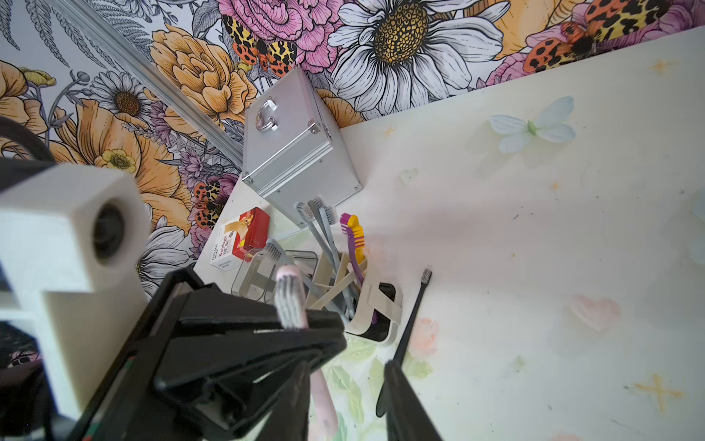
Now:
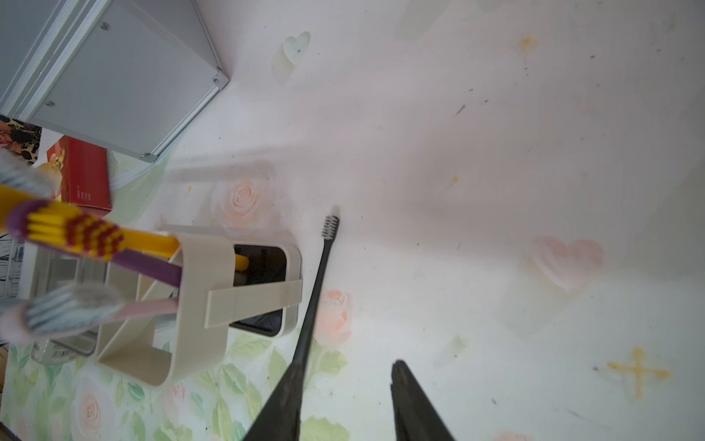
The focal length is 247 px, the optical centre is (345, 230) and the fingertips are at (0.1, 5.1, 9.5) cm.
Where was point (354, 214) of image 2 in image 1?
[442, 270]
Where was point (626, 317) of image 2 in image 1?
[643, 352]
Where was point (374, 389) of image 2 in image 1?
[452, 392]
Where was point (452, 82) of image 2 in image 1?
[509, 202]
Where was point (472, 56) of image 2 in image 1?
[521, 189]
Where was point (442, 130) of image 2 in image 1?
[503, 227]
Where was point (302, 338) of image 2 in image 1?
[399, 349]
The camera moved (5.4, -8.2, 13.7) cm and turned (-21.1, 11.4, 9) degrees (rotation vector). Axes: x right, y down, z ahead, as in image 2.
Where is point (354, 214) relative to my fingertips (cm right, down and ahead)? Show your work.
In image 1: (442, 270)
Lens distortion: small, but non-square pixels can throw off triangulation
Estimated depth ≈ 22.3 cm
Right of the camera = (x − centre x) × depth / focal length = (354 − 345) × 22.3 / 247 = 0.8 cm
Down from the camera = (y − centre y) × depth / focal length = (214 − 230) × 22.3 / 247 = -1.4 cm
From the fingertips = (right, down, depth) − fingertips = (0.8, -1.4, 22.3) − (0.1, 5.1, 9.5) = (0.7, -6.5, 12.8) cm
Between the fingers? no
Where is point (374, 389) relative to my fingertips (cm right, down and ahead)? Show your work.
In image 1: (452, 392)
Lens distortion: small
Corrected for the turn = (452, 392) rotated by (21.1, -11.4, -9) degrees = (400, 267)
Shift in y = 267 − 389 = -122 px
Pixels from centre = 267 − 230 = 37 px
Depth = (focal length × move down − pixels from centre × move ahead) / shift = (247 × (-8.2) − 37 × 13.7) / (-122) = (-2025.4 − 506.9) / (-122) = -2532.3 / (-122) = 20.8 cm
Right of the camera ≈ 2.4 cm
Down from the camera ≈ 12.5 cm
From the fingertips = (right, down, depth) − fingertips = (2.4, 12.5, 20.8) − (0.1, 5.1, 9.5) = (2.3, 7.4, 11.3) cm
Between the fingers? no
